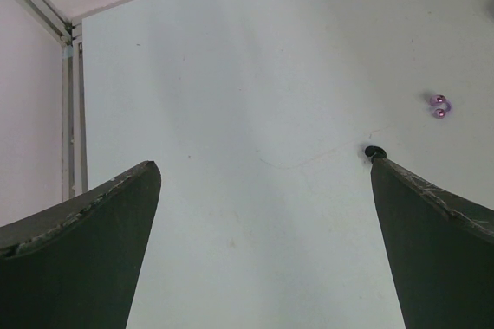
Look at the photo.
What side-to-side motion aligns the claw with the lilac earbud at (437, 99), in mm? Maybe 208 millimeters right.
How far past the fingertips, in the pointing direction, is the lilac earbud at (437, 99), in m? About 0.230 meters, forward only.
